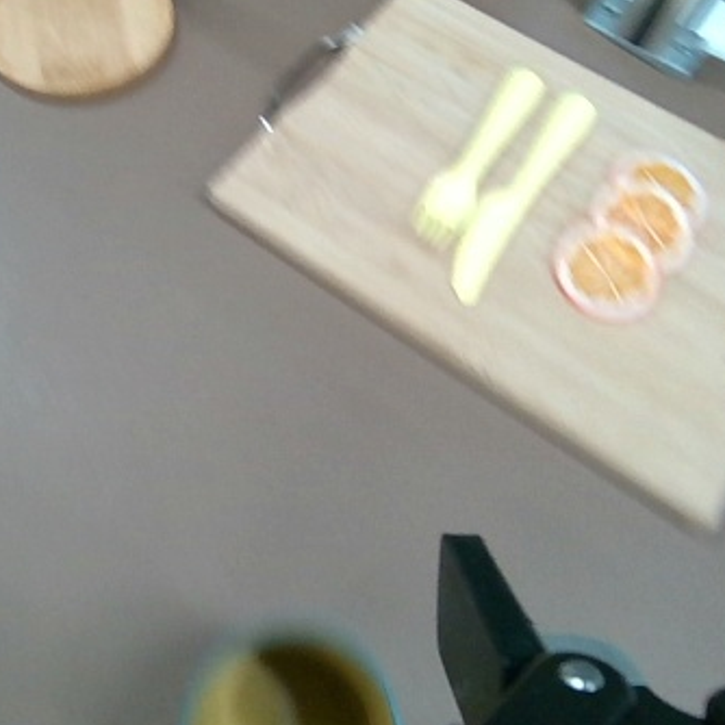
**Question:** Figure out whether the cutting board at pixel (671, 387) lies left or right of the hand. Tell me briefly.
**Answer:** Right, as far as I can tell.

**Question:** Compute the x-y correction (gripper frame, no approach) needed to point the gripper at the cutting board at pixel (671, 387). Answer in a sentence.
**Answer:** Move 0.245m to the right and 0.032m down.

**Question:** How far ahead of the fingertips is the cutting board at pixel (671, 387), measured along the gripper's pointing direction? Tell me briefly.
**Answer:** 0.294m along the approach axis.

